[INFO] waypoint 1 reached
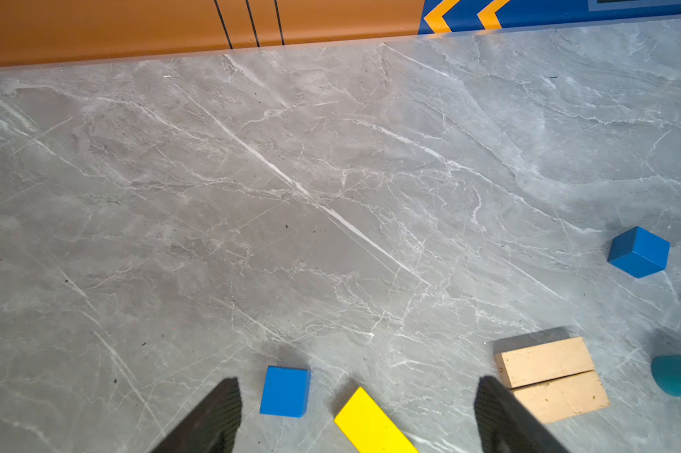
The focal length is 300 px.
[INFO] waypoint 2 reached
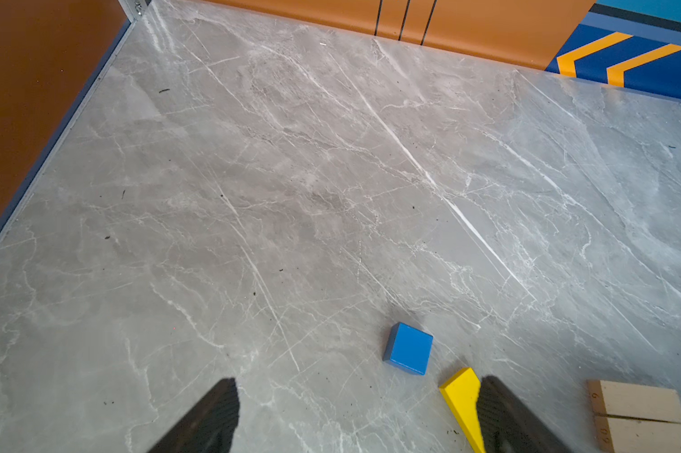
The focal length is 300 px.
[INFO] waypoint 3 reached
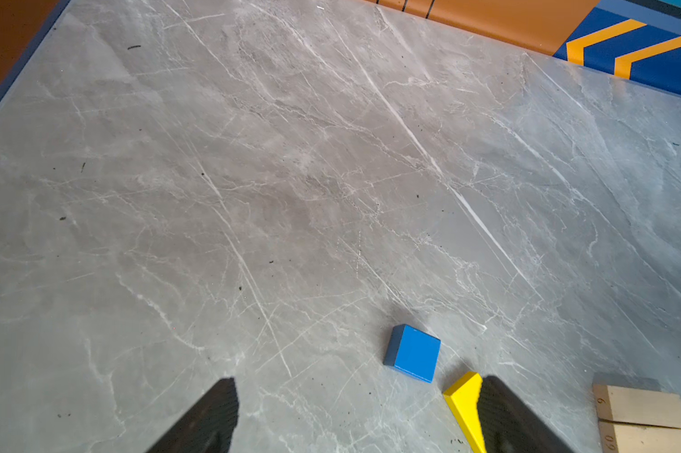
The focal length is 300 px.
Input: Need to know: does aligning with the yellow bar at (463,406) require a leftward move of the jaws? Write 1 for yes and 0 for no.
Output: 0
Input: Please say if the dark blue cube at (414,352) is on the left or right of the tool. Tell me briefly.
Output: Right, as far as I can tell.
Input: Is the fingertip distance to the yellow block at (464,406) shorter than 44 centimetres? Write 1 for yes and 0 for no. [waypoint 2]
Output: 1
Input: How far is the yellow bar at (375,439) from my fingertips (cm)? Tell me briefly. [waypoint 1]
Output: 16.2 centimetres away.
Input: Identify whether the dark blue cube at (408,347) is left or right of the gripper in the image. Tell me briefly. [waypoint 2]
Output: The dark blue cube at (408,347)? right.
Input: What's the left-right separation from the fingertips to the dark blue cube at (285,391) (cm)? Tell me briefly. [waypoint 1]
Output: 5.2 centimetres to the left to line up with the dark blue cube at (285,391).
